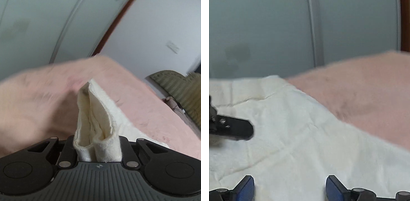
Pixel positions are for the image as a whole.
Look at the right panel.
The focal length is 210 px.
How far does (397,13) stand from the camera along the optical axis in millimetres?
1340

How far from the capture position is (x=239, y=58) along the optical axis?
72.6 centimetres

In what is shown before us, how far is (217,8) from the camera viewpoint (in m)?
0.612

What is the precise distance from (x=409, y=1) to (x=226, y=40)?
4.316 ft

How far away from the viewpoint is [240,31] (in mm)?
694

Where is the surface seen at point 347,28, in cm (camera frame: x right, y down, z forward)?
(20.2, -38.7, 104.7)

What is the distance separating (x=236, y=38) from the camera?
0.692 metres

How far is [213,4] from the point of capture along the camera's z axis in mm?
598

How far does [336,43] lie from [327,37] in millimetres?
72

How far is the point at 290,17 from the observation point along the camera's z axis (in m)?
0.809

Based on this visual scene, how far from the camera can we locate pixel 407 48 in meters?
1.468

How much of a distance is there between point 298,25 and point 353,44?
1.298ft

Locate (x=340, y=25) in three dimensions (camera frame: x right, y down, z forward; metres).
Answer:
(0.164, -0.388, 1.012)
